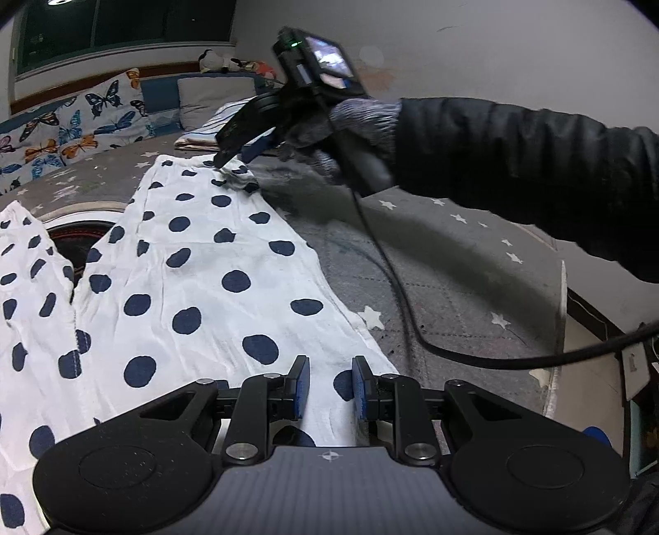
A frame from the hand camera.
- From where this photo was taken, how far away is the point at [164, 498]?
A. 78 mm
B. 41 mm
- B
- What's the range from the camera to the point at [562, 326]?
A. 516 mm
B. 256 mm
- B
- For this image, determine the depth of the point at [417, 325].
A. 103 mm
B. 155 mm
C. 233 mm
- C
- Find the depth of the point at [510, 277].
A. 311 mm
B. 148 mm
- A
